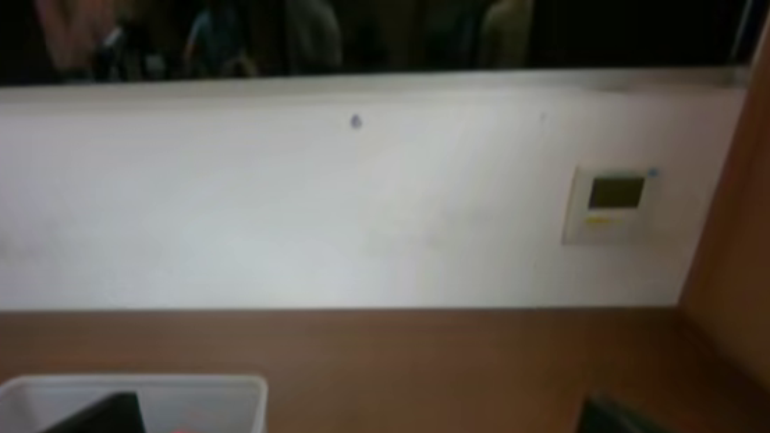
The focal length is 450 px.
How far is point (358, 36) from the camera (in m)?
0.661
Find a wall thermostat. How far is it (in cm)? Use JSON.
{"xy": [613, 192], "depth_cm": 71.2}
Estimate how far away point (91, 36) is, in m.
0.664
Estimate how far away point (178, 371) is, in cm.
68.8
